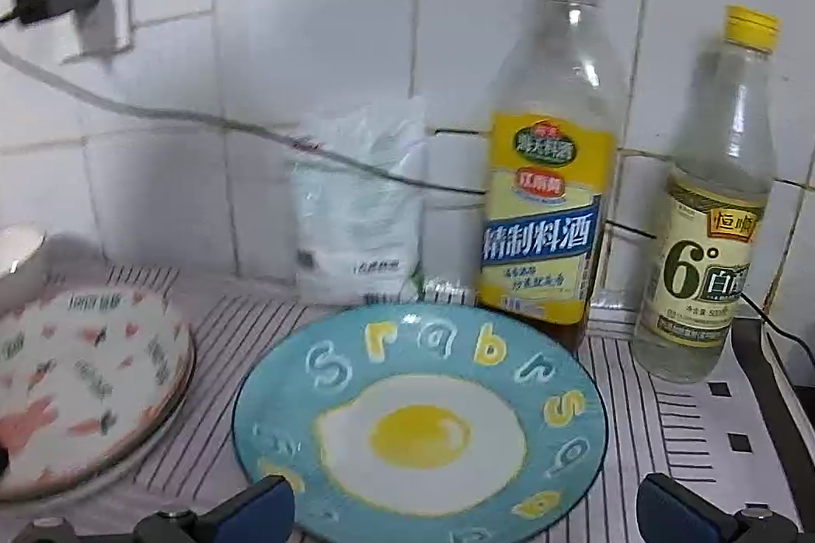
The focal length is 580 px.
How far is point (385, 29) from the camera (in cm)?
34.8
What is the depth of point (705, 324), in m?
0.346
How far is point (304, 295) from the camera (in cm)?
41.7
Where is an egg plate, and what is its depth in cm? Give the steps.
Pixel: (423, 432)
Opposite edges: (233, 424), (606, 439)
Apparent size = sqrt((606 - 233)^2 + (439 - 424)^2) = 373 px
Actual size: about 18.9 cm
Depth = focal length * actual size / apparent size = 580 * 18.9 / 373 = 29.4 cm
